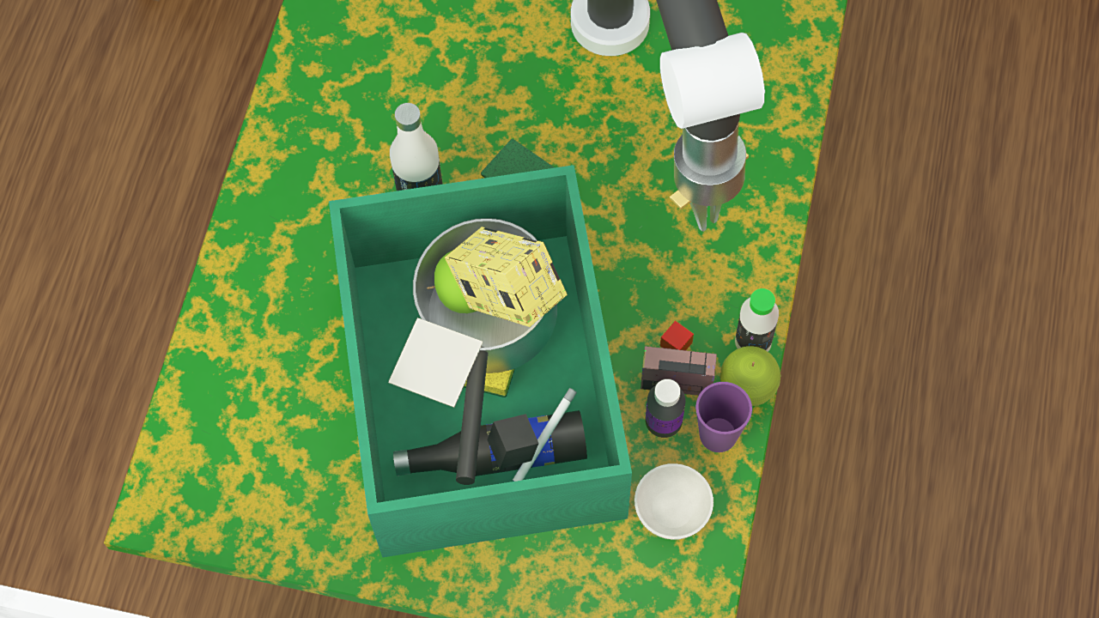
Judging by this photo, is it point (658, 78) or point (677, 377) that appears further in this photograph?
point (658, 78)

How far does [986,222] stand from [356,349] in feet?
5.285

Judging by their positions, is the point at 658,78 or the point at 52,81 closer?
the point at 658,78

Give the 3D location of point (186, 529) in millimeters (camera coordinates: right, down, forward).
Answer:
(-440, 267, 2192)

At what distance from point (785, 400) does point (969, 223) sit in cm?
49.8

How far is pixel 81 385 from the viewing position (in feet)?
10.549

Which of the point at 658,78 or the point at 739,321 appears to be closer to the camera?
the point at 739,321

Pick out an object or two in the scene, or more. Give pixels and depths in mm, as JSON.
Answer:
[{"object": "bottle", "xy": [664, 408], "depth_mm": 2160}]

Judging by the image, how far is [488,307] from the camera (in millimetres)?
2152

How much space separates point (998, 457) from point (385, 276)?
1.318 meters

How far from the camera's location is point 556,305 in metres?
2.244

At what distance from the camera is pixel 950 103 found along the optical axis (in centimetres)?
342.8

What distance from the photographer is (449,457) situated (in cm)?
217.1

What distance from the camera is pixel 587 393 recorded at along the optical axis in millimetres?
2254

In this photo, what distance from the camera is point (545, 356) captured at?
2.275 meters

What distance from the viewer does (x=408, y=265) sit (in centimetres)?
233.0

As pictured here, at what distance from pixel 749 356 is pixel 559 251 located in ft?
0.979

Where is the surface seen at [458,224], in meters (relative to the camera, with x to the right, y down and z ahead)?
(-0.110, -0.103, 2.203)
